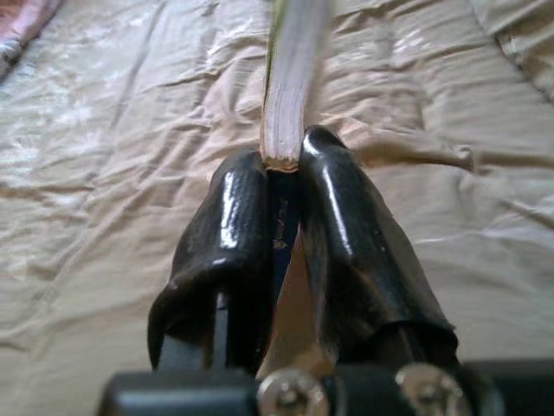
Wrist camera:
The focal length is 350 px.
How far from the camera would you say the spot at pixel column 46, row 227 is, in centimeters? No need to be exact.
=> 43
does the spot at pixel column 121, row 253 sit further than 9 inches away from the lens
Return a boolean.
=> True
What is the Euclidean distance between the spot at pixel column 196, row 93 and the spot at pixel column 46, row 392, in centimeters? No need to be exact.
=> 42
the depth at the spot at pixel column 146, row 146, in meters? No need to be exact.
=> 0.48
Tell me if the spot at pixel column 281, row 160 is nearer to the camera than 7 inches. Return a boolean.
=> True
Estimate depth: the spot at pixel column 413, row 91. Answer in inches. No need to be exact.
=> 16
